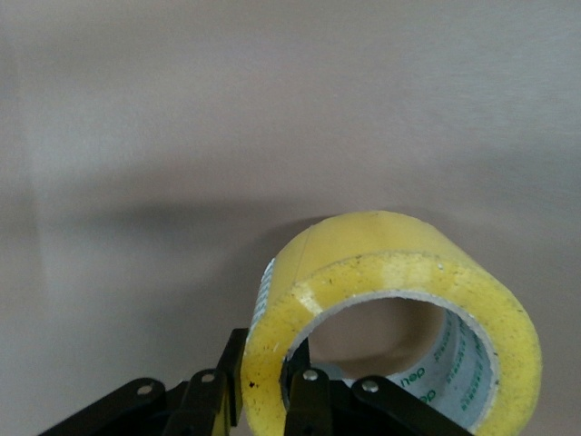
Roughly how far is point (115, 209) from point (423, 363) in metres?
0.205

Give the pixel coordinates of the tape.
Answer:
(390, 318)

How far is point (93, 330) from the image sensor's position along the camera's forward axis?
242 mm

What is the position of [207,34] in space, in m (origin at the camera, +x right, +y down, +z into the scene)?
(-0.048, -0.105, 0.198)

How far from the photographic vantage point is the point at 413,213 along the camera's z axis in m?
0.192

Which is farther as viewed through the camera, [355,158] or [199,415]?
[355,158]

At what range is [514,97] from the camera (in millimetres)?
174

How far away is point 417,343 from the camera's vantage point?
193mm

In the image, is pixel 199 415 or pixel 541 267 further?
pixel 541 267

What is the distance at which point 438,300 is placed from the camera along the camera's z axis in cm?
11.9

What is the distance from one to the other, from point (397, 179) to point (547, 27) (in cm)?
9.9

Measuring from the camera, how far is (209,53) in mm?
200

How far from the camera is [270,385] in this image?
0.420 ft

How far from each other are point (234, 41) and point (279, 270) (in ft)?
0.436

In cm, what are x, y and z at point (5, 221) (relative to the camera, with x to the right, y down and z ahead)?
(-19.8, 0.1, 24.0)

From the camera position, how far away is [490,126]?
0.178 metres

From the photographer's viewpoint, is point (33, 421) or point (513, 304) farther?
point (33, 421)
